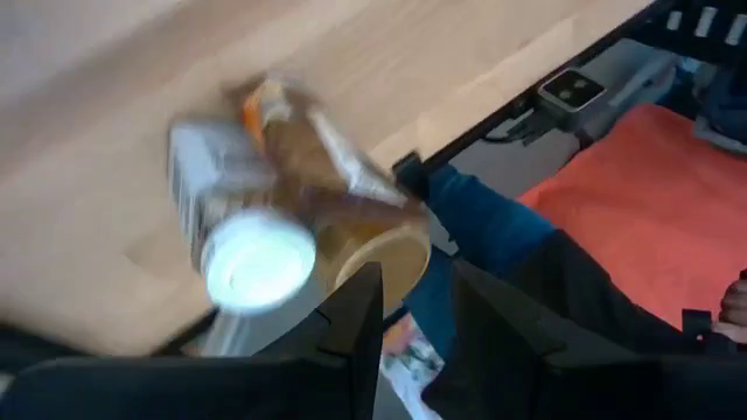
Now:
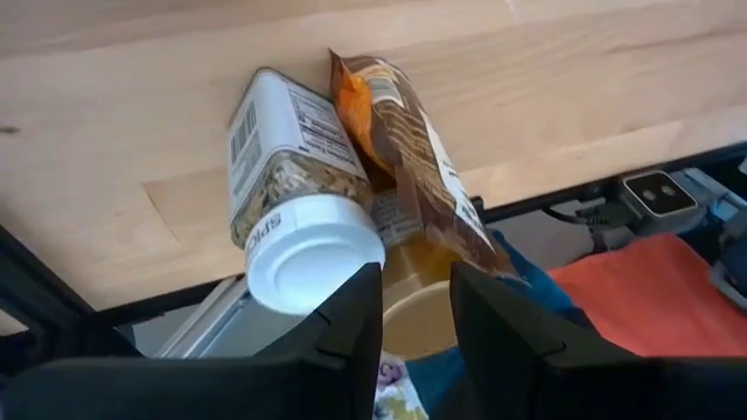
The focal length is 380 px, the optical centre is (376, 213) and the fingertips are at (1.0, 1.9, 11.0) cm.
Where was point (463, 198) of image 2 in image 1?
[358, 176]
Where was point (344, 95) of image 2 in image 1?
[246, 117]
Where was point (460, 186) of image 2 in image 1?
[357, 164]
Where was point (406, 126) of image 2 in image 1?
[296, 130]
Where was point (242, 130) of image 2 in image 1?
[175, 181]
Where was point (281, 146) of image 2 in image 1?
[202, 187]
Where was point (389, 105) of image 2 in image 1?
[276, 120]
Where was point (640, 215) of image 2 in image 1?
[561, 114]
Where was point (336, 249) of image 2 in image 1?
[269, 249]
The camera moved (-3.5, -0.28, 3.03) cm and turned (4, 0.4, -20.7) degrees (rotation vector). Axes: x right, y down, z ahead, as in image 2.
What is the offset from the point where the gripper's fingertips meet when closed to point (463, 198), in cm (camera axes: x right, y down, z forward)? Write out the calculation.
Match in image 1: (358, 176)
Lens distortion: small
With the camera's turn undone = (358, 176) rotated by (-4, -0.4, 20.7) degrees = (365, 198)
Disparity in x = 365 - 463 = -98 px
Pixels from centre = 365 - 376 = -11 px
Depth = (focal length × move right - pixels from centre × move ahead) / disparity = (380 × (-3.5) - (-11) × 3.03) / (-98) = (-1330 - (-33.33)) / (-98) = -1296.67 / (-98) = 13.2 cm
Right of the camera = (x - centre x) × depth / focal length = (463 - 376) × 13.2 / 380 = 3.0 cm
Down from the camera = (y - centre y) × depth / focal length = (198 - 213) × 13.2 / 380 = -0.5 cm
From the fingertips = (right, down, depth) - fingertips = (3.0, -0.5, 13.2) - (1.0, 1.9, 11.0) = (2.0, -2.4, 2.2) cm
Between the fingers? no
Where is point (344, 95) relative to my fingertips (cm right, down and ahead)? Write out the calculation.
Match in image 1: (246, 117)
Lens distortion: small
With the camera's turn undone = (246, 117) rotated by (-4, -0.4, 20.7) degrees = (283, 105)
Disparity in x = 283 - 344 = -61 px
Pixels from centre = 283 - 376 = -93 px
Depth = (focal length × move right - pixels from centre × move ahead) / disparity = (380 × (-3.5) - (-93) × 3.03) / (-61) = (-1330 - (-281.79)) / (-61) = -1048.21 / (-61) = 17.2 cm
Right of the camera = (x - centre x) × depth / focal length = (344 - 376) × 17.2 / 380 = -1.4 cm
Down from the camera = (y - centre y) × depth / focal length = (95 - 213) × 17.2 / 380 = -5.3 cm
From the fingertips = (right, down, depth) - fingertips = (-1.4, -5.3, 17.2) - (1.0, 1.9, 11.0) = (-2.4, -7.2, 6.2) cm
Between the fingers? no
